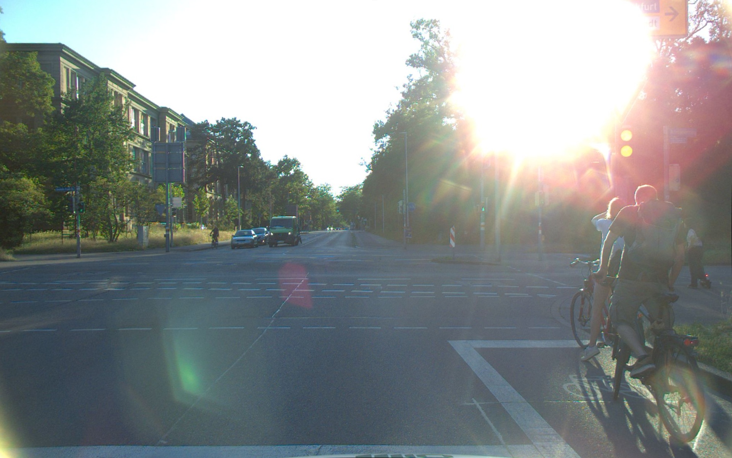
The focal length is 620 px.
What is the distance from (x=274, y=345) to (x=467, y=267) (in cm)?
1450

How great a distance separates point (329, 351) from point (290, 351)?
484 millimetres

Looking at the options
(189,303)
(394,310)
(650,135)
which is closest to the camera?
(394,310)

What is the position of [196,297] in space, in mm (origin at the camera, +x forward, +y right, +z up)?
(13399, -3808, -1488)

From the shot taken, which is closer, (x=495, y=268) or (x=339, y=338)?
(x=339, y=338)

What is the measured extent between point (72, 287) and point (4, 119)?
147ft

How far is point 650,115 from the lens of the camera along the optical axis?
40.3 meters

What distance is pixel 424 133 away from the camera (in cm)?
5146

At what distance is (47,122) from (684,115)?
43038mm

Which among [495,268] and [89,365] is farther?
[495,268]

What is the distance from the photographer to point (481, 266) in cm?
2288

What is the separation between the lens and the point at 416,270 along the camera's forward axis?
2072 cm

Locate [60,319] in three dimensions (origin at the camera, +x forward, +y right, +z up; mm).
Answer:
(10473, -5303, -1523)

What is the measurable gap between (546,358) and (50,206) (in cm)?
4755

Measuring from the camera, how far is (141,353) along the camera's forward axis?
7619mm

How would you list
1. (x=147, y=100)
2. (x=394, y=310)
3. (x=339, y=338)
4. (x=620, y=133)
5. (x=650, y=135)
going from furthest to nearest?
(x=147, y=100) → (x=620, y=133) → (x=650, y=135) → (x=394, y=310) → (x=339, y=338)

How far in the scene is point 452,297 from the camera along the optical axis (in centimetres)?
1337

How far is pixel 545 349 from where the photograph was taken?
7.74 metres

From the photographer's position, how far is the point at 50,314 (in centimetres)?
1129

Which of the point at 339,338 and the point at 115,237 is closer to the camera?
the point at 339,338

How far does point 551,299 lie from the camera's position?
12693 millimetres

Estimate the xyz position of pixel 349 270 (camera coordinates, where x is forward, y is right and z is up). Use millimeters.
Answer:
(21277, -780, -1477)

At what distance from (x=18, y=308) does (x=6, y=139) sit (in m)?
40.0
